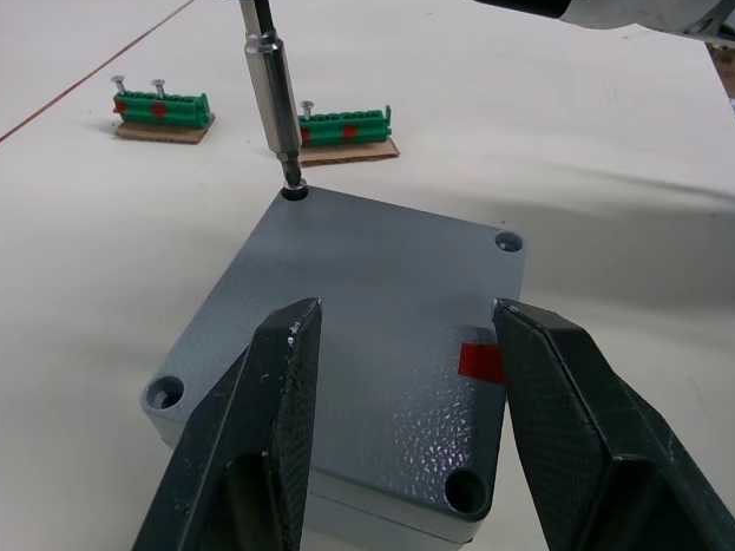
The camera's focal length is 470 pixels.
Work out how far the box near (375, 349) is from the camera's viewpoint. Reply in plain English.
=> It's roughly 10.1 centimeters from the lens.
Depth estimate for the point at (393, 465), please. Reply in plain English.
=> Maybe 8.5 centimeters.
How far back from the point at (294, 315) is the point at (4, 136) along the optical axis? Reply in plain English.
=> by 15.6 centimeters
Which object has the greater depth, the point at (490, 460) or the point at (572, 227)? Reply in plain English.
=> It's the point at (572, 227).
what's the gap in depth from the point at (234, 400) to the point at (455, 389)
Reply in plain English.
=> About 3.3 centimeters further away.
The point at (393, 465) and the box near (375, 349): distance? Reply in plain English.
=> Roughly 2.5 centimeters.
